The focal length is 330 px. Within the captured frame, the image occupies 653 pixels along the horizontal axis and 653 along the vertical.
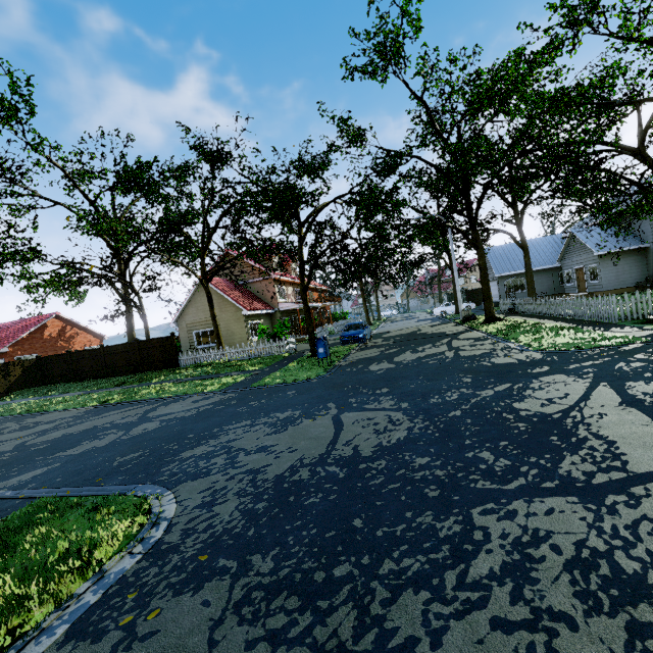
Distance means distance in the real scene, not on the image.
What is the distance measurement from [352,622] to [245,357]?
64.3ft

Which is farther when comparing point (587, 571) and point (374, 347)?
point (374, 347)

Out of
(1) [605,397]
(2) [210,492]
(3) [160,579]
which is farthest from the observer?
(1) [605,397]

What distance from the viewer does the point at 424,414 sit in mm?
6309

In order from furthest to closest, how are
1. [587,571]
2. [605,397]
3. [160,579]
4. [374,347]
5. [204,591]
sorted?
1. [374,347]
2. [605,397]
3. [160,579]
4. [204,591]
5. [587,571]

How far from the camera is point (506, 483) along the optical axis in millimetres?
3688

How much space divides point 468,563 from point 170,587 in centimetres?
262

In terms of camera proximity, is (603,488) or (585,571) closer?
(585,571)

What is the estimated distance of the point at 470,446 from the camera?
471 cm

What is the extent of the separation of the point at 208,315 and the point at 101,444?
18.9 metres

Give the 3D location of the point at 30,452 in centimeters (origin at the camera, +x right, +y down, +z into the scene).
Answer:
(-746, 317, 822)

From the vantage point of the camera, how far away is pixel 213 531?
3.68 m

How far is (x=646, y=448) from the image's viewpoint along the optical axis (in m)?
3.93

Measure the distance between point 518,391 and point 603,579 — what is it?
490 cm

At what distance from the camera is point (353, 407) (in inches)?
297

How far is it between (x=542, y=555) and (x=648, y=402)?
4.31 m

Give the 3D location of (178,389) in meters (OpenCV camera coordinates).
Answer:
(-6.54, 2.76, 14.38)

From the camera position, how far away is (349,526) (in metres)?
3.37

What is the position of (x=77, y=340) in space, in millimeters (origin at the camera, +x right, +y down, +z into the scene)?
(-28223, 1558, 36938)

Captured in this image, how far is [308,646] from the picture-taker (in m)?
2.21

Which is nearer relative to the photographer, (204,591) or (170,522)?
(204,591)

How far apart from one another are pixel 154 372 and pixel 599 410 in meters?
22.5

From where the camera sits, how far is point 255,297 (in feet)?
96.5
